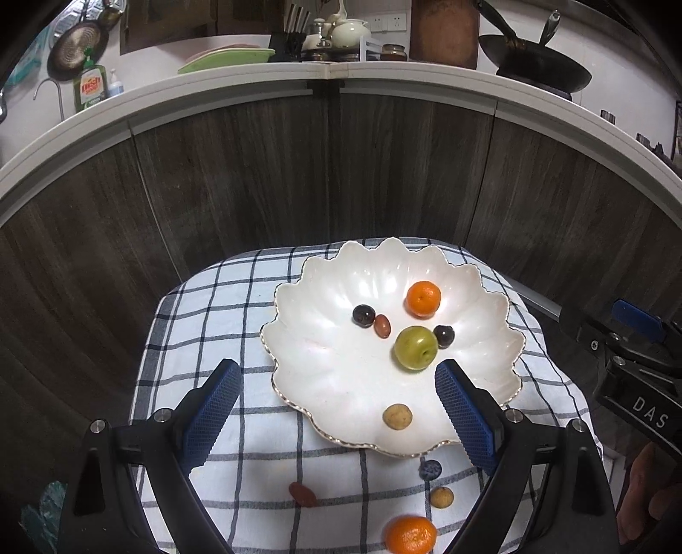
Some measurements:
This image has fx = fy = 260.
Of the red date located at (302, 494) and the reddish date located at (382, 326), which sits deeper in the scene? the reddish date
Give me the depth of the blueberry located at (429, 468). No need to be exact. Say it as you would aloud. eight inches
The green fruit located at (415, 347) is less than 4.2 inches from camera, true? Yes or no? no
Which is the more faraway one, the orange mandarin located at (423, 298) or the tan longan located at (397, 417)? the orange mandarin
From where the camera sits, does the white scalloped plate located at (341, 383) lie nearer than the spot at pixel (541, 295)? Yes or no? yes
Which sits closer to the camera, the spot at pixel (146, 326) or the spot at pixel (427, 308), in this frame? the spot at pixel (427, 308)
